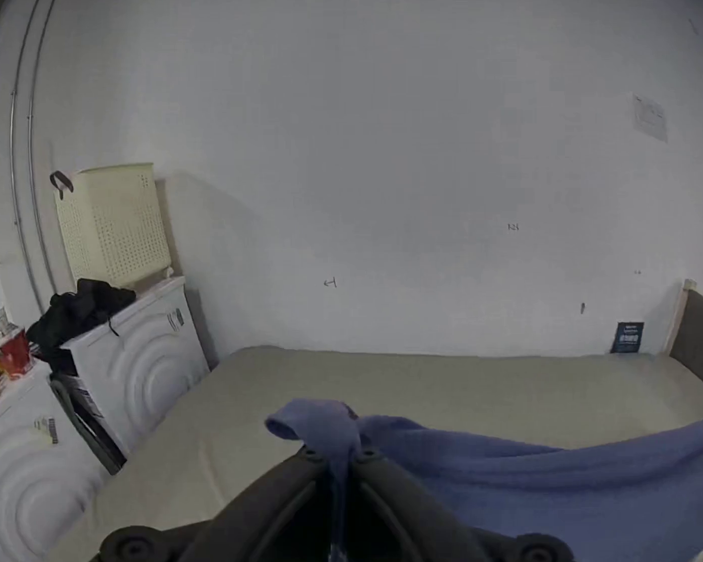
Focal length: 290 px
Estimate how far from the lens pixel <204, 431> is. A rough figure will do. Write numbers in words.
Sixty-six centimetres.
Estimate how far from the lens pixel <529, 431> is. A rough figure will do. Write numbers in words.
Fifty-eight centimetres.
Estimate how far from the lens pixel <258, 76> is. A rough figure will do. Write numbers in words.
Eighty-four centimetres.
Estimate how far from the lens pixel <119, 182> is. A rough figure will do. Write numbers in words.
Seventy-seven centimetres.
Estimate how far from the lens pixel <569, 437> is. A rough figure will do. Write numbers in words.
Fifty-two centimetres.
